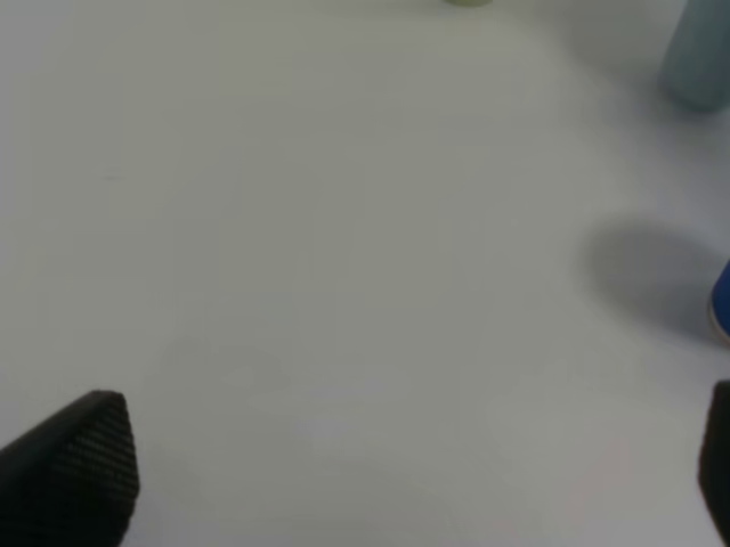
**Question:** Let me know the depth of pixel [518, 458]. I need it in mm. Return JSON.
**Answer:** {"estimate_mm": 305}

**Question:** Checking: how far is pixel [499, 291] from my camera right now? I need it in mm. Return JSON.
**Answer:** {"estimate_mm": 359}

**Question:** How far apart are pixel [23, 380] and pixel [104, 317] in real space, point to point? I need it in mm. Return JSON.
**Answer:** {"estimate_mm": 45}

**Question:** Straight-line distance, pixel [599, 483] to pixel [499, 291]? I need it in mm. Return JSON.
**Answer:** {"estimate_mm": 105}

